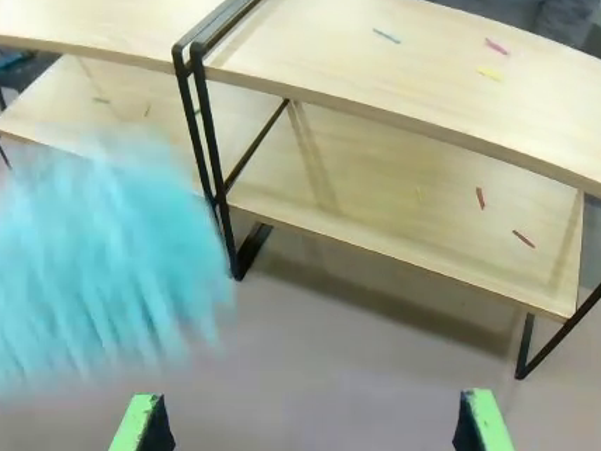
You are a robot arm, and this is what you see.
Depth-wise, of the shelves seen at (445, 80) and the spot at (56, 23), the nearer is the shelves seen at (445, 80).
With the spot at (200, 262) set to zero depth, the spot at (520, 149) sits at 14.6 centimeters.
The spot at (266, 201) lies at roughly 55.2 centimeters from the camera.
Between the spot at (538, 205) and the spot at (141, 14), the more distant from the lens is the spot at (538, 205).
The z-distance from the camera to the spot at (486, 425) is 10.7 centimeters.
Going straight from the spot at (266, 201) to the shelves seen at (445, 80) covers 24.0 centimeters.
